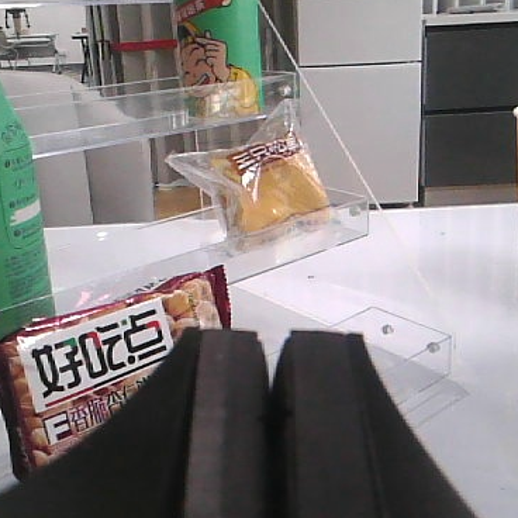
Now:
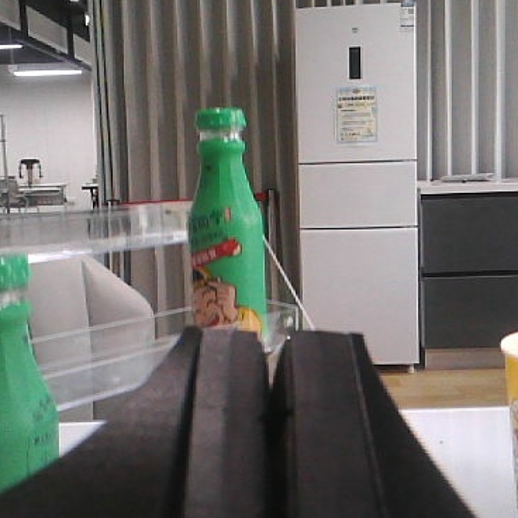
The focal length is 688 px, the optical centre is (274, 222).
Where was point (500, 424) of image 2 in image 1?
[504, 217]
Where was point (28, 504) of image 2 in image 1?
on the gripper
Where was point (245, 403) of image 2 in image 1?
on the gripper
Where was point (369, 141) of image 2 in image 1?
out of view
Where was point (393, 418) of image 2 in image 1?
on the gripper
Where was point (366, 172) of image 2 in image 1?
[369, 3]
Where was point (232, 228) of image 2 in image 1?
out of view
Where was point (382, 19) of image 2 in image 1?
out of view
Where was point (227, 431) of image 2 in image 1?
on the gripper
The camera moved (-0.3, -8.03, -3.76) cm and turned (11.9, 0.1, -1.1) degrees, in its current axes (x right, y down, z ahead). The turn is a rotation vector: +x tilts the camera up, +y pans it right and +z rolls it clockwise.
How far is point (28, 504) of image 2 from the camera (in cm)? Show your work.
Same point in image 1: it moves with the camera, so can't triangulate
Estimated depth ≈ 7.0 cm
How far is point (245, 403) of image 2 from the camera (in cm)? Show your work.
Same point in image 1: it moves with the camera, so can't triangulate
Estimated depth ≈ 9.3 cm
